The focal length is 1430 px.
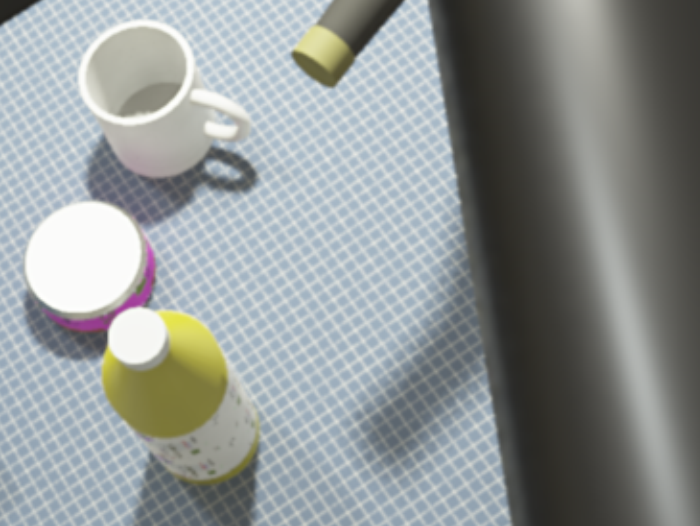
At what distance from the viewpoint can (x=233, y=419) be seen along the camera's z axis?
0.834 metres

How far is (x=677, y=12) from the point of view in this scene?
0.311m

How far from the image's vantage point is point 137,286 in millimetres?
925

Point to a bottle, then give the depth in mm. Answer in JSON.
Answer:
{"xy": [179, 394], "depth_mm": 768}

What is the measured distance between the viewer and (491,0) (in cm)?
33.4

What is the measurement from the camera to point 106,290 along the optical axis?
0.921 meters

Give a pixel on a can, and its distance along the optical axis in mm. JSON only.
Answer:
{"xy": [89, 265], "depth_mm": 929}

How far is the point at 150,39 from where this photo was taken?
37.64 inches

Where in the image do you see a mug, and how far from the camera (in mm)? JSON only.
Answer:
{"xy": [142, 87], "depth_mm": 1010}

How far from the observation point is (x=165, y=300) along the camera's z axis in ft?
3.126
